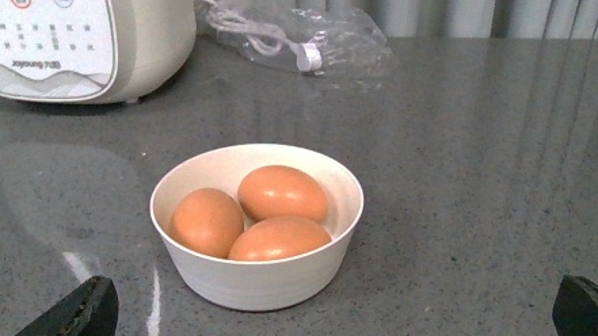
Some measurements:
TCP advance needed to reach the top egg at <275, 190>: 19.8 cm
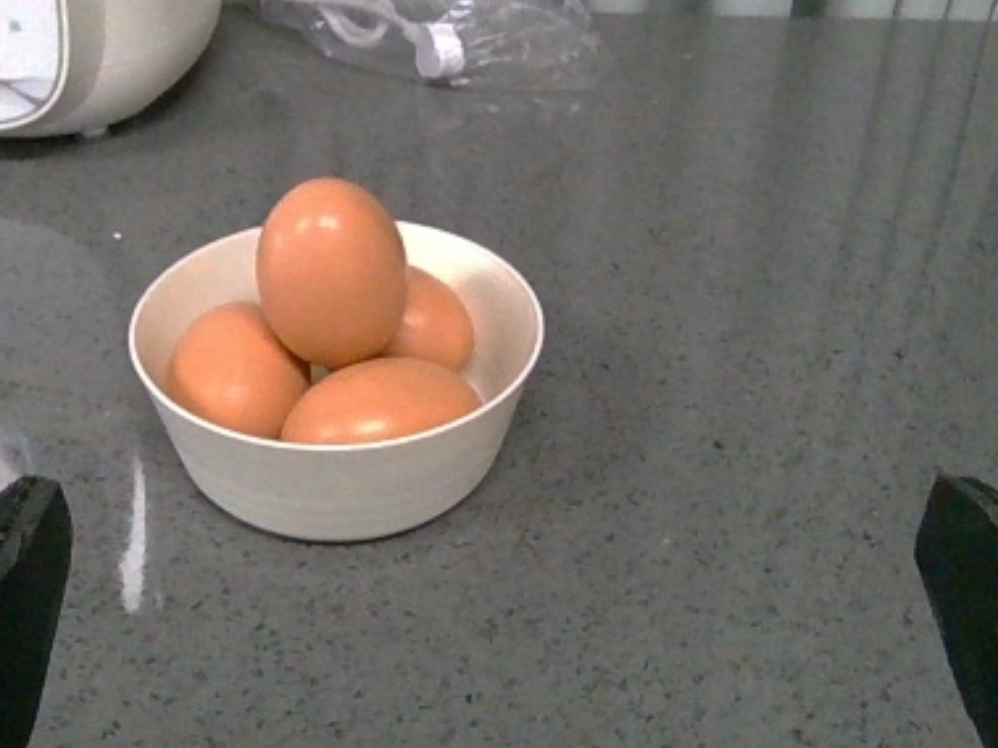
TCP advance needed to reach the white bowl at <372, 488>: 12.7 cm
